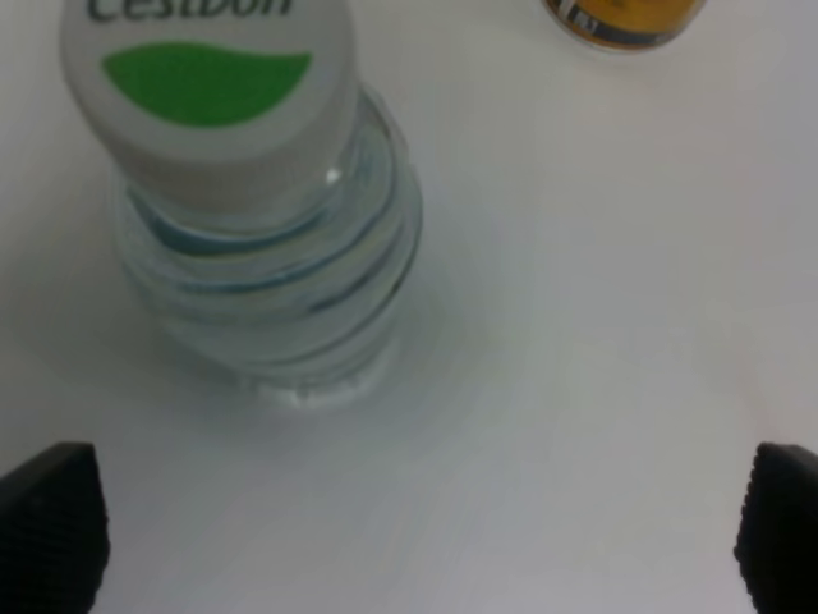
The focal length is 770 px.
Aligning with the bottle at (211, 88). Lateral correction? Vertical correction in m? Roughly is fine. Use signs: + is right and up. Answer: (-0.02, 0.07)
